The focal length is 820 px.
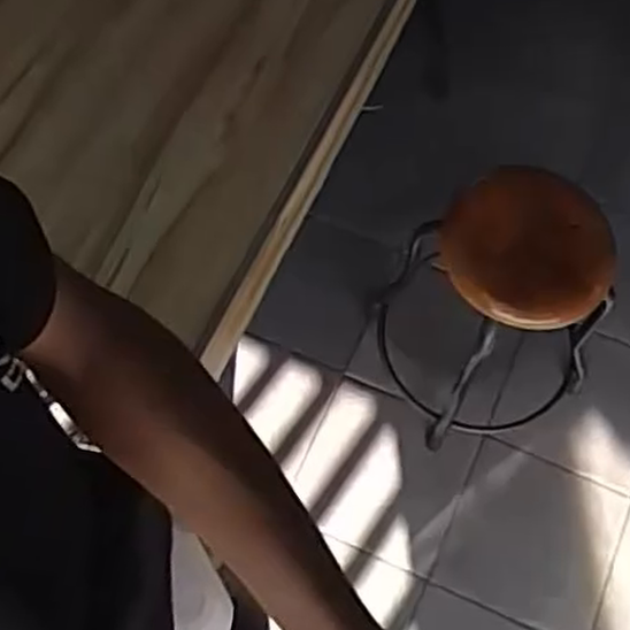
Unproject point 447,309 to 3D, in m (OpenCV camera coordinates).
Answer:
(0.242, -0.009, 1.495)

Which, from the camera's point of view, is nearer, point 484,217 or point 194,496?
point 194,496

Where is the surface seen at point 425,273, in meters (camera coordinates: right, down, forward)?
(0.199, -0.075, 1.471)

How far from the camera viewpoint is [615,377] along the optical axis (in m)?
1.54

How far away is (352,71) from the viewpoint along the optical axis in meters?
0.97

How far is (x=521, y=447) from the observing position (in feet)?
4.87

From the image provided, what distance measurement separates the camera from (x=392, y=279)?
61.13 inches

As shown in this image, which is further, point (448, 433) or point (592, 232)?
point (448, 433)

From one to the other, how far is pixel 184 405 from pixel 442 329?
3.674 feet

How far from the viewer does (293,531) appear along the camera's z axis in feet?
1.39

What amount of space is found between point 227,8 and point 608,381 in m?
0.98

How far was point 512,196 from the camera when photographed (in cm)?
116.5

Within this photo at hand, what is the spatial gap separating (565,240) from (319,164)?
0.41m

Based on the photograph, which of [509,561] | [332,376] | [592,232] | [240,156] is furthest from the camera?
[332,376]

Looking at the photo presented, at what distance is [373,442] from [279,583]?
3.597 ft

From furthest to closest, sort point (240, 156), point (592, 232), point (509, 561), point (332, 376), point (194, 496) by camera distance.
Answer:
point (332, 376)
point (509, 561)
point (592, 232)
point (240, 156)
point (194, 496)

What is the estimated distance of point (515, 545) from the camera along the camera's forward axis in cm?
144.6

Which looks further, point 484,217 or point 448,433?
point 448,433

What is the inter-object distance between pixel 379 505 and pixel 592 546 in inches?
14.90

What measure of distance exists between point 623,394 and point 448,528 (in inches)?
16.37

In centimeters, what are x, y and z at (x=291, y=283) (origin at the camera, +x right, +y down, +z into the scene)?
(-3.7, -5.0, 131.5)

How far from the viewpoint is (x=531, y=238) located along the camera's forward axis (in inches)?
45.65

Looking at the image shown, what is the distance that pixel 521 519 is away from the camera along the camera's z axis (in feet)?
4.79
